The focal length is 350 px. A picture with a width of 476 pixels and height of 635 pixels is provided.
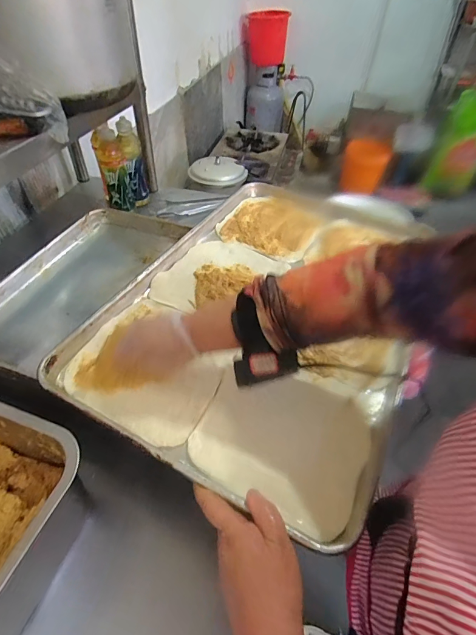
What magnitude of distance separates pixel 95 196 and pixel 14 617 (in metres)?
1.13

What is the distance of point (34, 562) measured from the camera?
0.42m

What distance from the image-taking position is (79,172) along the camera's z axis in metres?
1.11

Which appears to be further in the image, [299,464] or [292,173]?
[292,173]

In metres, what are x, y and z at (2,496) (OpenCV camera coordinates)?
(-0.278, 0.212, 0.413)

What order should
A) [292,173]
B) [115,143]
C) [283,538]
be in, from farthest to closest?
[292,173] > [115,143] > [283,538]

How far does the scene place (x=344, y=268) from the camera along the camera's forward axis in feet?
1.09

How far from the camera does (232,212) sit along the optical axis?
72.9cm

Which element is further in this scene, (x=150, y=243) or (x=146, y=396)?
(x=150, y=243)

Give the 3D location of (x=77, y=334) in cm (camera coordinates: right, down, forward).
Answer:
(-21.4, 2.2, 46.6)

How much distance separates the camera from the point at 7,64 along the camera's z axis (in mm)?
557

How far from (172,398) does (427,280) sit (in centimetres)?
29.9

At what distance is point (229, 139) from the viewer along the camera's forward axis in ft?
8.05

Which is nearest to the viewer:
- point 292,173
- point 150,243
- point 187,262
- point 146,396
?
point 146,396

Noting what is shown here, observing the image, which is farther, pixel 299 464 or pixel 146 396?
pixel 146 396

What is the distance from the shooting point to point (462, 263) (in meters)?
0.26

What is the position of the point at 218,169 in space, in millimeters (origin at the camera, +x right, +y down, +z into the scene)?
(-91, -710, 1669)

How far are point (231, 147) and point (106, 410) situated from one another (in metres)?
2.34

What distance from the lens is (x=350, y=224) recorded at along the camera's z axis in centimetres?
71.0

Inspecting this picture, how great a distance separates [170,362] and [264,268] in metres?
0.27

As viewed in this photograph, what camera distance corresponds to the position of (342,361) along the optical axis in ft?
1.55

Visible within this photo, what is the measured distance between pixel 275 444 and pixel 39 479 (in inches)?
11.64

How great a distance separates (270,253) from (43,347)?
1.330 feet
